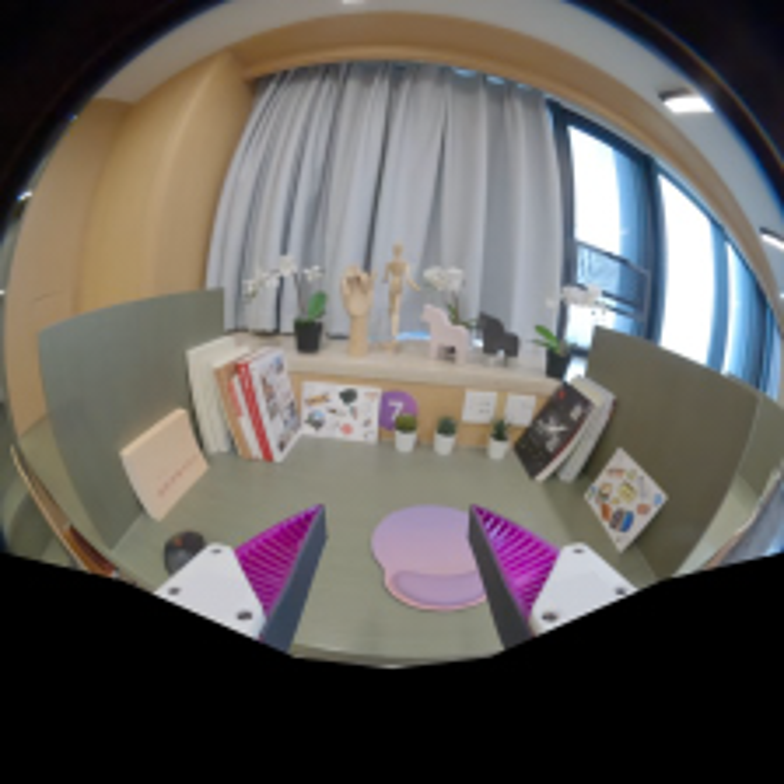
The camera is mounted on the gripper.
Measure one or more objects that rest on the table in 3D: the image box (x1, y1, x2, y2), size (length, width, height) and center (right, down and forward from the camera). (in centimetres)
1. purple mouse pad: [371, 504, 486, 612], [22.9, 17.9, 2.0], [5.4, 27.2, 46.6] cm

